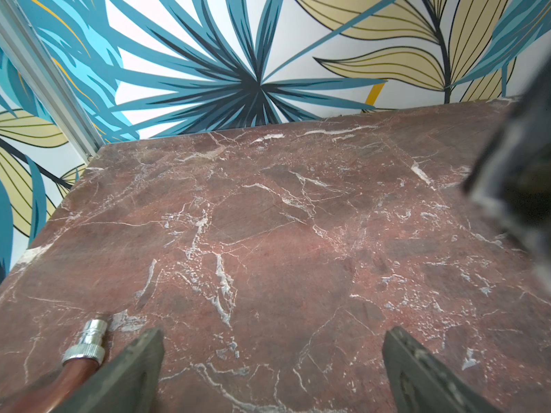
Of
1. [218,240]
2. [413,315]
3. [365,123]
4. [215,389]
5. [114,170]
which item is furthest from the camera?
[365,123]

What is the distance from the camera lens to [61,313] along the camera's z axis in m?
0.20

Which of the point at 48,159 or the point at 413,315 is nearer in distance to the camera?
the point at 413,315

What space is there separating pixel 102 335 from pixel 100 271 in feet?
0.24

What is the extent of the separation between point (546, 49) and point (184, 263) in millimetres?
658

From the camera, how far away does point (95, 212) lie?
28.5 cm

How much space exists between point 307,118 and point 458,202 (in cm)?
27.7

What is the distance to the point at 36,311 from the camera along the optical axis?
0.671ft

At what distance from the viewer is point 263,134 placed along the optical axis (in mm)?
385

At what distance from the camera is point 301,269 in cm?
21.7

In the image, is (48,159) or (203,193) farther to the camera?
(48,159)

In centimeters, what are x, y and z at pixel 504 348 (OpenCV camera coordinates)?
(16.3, 9.5, 16.7)

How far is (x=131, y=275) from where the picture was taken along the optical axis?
0.734 ft

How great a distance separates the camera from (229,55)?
361mm

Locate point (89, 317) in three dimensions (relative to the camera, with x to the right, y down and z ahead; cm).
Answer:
(-16.2, 9.0, 19.9)

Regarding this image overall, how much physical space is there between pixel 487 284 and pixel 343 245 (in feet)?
0.39

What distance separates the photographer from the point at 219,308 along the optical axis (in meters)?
0.20

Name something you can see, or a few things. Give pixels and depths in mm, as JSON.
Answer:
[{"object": "metal-tipped tube", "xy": [86, 346], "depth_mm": 166}, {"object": "bare marble table", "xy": [264, 214], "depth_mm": 266}]
